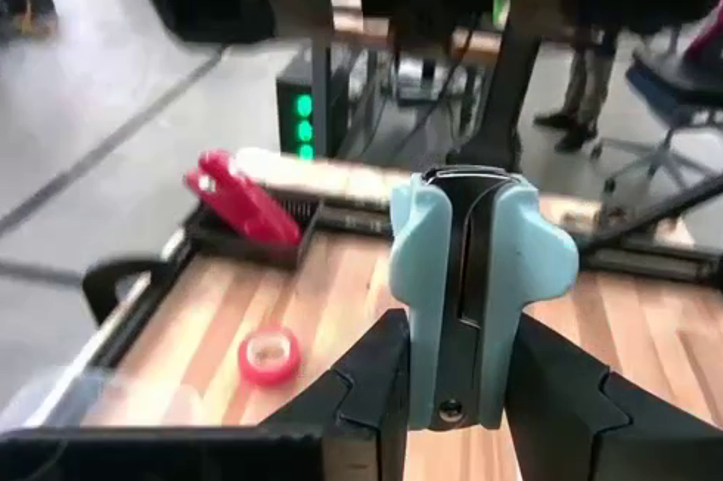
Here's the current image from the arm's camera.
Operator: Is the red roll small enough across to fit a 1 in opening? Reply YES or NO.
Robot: NO.
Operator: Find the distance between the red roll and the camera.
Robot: 19.5 in.
